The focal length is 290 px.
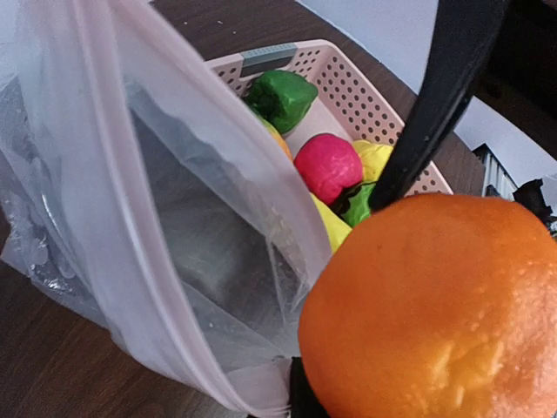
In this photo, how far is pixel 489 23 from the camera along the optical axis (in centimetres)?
4.7

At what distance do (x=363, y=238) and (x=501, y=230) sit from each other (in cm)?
3.0

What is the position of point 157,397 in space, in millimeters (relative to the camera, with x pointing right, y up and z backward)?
(-117, -163, -216)

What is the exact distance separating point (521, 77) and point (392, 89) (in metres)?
0.482

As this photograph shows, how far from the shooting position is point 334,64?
357 mm

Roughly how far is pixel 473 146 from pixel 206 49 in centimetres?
61.4

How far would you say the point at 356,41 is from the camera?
0.542 meters

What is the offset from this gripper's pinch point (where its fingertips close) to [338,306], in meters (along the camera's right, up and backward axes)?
(0.010, 0.035, 0.035)

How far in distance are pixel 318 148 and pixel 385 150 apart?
9.0 cm

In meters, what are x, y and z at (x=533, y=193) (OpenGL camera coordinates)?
(0.402, 0.040, -0.359)

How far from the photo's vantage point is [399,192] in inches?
2.70

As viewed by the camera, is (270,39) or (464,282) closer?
(464,282)

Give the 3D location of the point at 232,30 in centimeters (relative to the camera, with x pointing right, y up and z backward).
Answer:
(-8.7, 30.9, -40.9)

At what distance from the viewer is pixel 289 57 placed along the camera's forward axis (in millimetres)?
320

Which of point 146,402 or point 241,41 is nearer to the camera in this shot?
point 146,402

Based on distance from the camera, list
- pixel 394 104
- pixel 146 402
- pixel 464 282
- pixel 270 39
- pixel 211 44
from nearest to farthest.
pixel 464 282
pixel 146 402
pixel 211 44
pixel 270 39
pixel 394 104

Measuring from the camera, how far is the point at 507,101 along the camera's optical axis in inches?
3.52

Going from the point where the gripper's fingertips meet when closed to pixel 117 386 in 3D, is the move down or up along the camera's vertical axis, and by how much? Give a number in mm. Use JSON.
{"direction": "down", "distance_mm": 99}

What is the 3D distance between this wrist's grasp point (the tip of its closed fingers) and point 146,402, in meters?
0.208

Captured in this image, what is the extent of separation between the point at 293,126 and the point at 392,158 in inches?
11.42

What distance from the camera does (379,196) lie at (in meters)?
0.071

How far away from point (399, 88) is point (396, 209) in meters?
0.558

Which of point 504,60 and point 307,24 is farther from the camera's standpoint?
point 307,24

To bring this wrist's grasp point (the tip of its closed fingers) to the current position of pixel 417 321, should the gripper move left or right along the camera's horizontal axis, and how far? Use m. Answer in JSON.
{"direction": "right", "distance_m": 0.021}

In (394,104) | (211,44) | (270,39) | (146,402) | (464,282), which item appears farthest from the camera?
(394,104)

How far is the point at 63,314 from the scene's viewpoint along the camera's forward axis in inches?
8.22

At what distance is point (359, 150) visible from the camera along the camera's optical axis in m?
0.337
